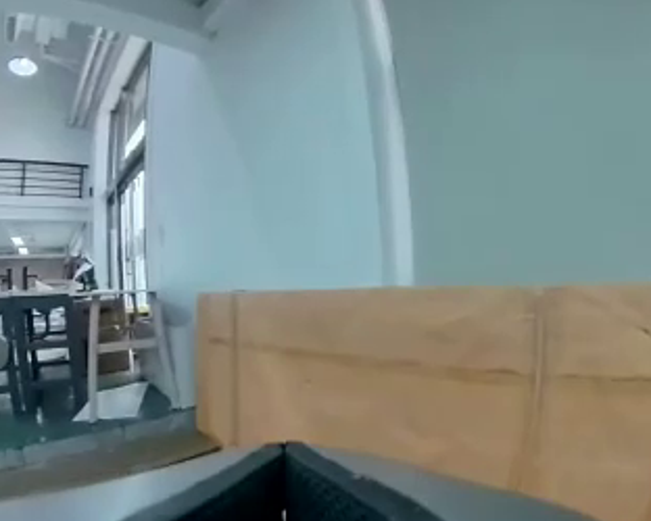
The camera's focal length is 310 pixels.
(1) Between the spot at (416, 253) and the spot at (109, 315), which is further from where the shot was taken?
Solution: spot at (109, 315)
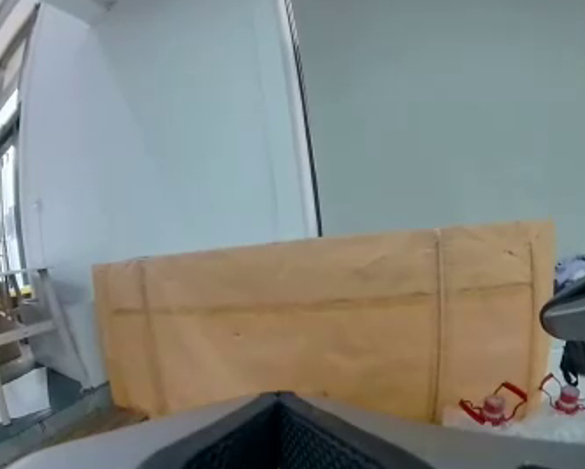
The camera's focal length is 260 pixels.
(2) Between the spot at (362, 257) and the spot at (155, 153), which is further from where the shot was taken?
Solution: spot at (155, 153)
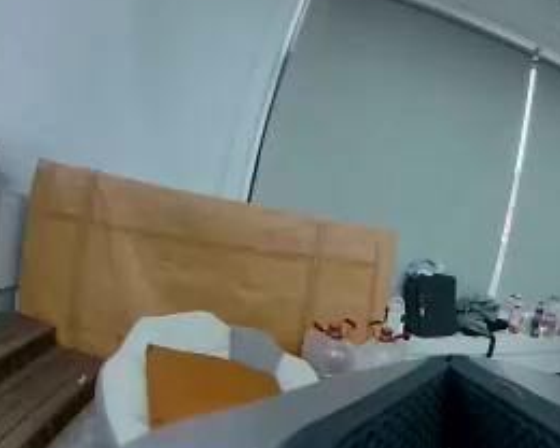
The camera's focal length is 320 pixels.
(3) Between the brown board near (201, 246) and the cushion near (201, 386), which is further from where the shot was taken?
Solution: brown board
